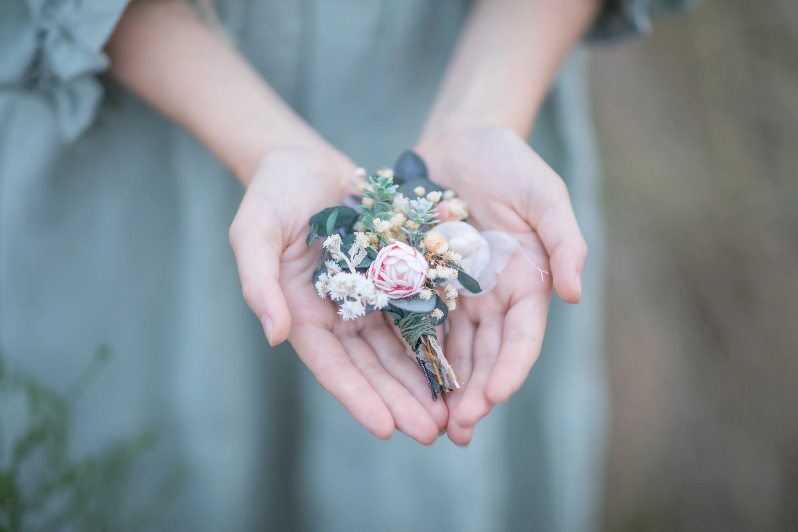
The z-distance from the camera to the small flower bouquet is 25.7 centimetres.
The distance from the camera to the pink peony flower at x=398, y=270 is 25.4 centimetres.
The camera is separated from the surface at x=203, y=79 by 33.4 centimetres.
